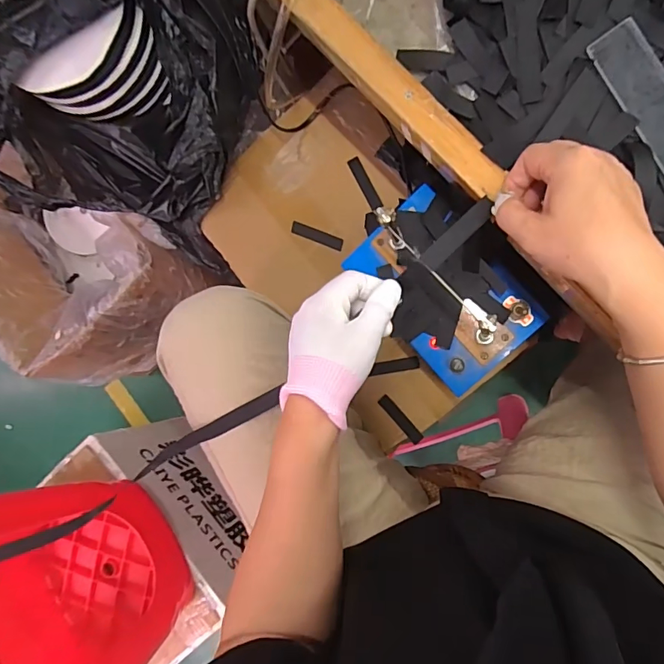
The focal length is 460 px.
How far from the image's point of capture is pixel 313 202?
2.011 feet

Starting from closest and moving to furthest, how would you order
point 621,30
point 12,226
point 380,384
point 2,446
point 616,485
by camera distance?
point 621,30 → point 616,485 → point 380,384 → point 12,226 → point 2,446

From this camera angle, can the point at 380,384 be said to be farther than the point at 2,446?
No

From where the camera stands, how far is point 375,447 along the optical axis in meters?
0.51

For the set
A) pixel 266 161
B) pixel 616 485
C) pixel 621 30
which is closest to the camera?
pixel 621 30

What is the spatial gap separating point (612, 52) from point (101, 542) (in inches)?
38.75

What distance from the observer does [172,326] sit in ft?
1.55

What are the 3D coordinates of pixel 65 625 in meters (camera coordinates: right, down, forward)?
(-0.477, 0.537, 0.856)

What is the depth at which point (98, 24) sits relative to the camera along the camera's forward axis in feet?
1.93

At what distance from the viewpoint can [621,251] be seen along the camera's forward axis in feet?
0.82

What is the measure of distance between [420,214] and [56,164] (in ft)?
1.80

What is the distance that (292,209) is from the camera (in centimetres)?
61.8

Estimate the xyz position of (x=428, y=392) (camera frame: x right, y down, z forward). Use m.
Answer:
(0.121, 0.077, 0.552)

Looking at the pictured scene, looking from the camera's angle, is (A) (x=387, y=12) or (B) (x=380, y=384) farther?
(B) (x=380, y=384)

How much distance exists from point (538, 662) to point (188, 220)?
2.051 feet

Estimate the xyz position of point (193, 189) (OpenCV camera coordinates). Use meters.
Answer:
(-0.179, -0.186, 0.652)

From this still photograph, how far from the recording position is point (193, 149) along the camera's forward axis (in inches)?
22.84

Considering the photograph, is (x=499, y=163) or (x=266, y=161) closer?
(x=499, y=163)

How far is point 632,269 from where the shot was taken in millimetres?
250

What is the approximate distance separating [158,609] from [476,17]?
2.753ft

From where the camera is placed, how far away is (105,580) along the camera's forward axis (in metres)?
0.84

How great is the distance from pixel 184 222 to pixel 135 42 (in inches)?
8.19

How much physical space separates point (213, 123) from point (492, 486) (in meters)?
0.54
